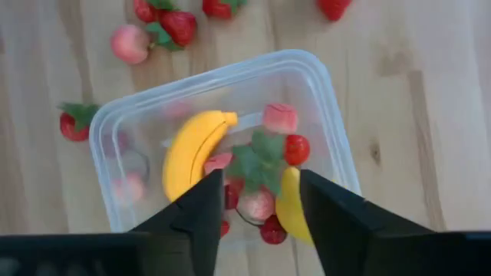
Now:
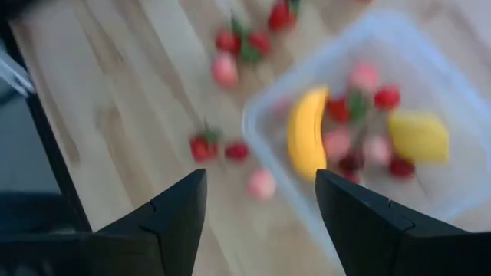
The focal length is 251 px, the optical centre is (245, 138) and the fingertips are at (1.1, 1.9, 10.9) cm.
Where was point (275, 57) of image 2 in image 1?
[200, 48]
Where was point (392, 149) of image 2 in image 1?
[275, 209]
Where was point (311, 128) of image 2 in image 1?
[194, 149]
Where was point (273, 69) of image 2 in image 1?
[190, 62]
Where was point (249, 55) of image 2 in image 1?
[161, 39]
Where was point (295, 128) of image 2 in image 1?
[179, 142]
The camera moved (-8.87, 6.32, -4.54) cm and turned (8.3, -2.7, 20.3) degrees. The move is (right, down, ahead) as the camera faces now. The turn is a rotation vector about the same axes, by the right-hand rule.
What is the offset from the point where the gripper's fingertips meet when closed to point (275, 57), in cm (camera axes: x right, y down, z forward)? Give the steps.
Same point in image 1: (200, 48)
Lens distortion: small
Without the rotation = (200, 48) rotated by (-8.3, 2.7, -20.3) degrees = (192, 105)
Disparity in x = 192 - 275 = -83 px
Pixels from centre = 192 - 245 = -53 px
Depth = (focal length × move right - pixels from centre × move ahead) / disparity = (251 × (-8.87) - (-53) × (-4.54)) / (-83) = (-2226.37 - 240.62) / (-83) = -2466.99 / (-83) = 29.7 cm
Right of the camera = (x - centre x) × depth / focal length = (275 - 245) × 29.7 / 251 = 3.5 cm
Down from the camera = (y - centre y) × depth / focal length = (57 - 138) × 29.7 / 251 = -9.6 cm
Offset = (right, down, depth) - fingertips = (3.5, -9.6, 29.7) - (1.1, 1.9, 10.9) = (2.4, -11.5, 18.8) cm
Is that point where the fingertips would close? no
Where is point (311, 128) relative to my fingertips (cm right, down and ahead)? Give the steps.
Same point in image 1: (194, 149)
Lens distortion: small
Without the rotation = (194, 149) rotated by (-8.3, 2.7, -20.3) degrees = (219, 200)
Disparity in x = 219 - 311 = -92 px
Pixels from centre = 219 - 245 = -26 px
Depth = (focal length × move right - pixels from centre × move ahead) / disparity = (251 × (-8.87) - (-26) × (-4.54)) / (-92) = (-2226.37 - 118.04) / (-92) = -2344.41 / (-92) = 25.5 cm
Right of the camera = (x - centre x) × depth / focal length = (311 - 245) × 25.5 / 251 = 6.7 cm
Down from the camera = (y - centre y) × depth / focal length = (128 - 138) × 25.5 / 251 = -1.0 cm
Offset = (right, down, depth) - fingertips = (6.7, -1.0, 25.5) - (1.1, 1.9, 10.9) = (5.6, -2.9, 14.6) cm
Is that point where the fingertips would close? no
